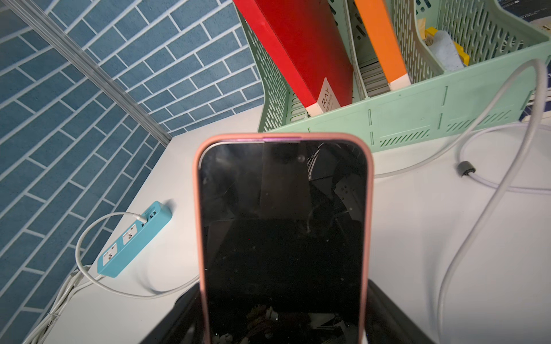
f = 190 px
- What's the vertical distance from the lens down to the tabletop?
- 248 millimeters.
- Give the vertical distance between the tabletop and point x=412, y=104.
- 66 millimeters.
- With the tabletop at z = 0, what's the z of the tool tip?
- 152 millimeters.
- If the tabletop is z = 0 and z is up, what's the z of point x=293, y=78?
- 140 millimeters.
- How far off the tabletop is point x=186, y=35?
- 205 millimeters.
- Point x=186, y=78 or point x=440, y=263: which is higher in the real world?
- Point x=186, y=78.
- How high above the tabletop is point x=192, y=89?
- 99 millimeters.
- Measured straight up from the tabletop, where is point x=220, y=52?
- 144 millimeters.
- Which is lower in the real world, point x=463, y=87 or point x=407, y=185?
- Point x=407, y=185.
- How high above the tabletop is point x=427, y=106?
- 57 millimeters.
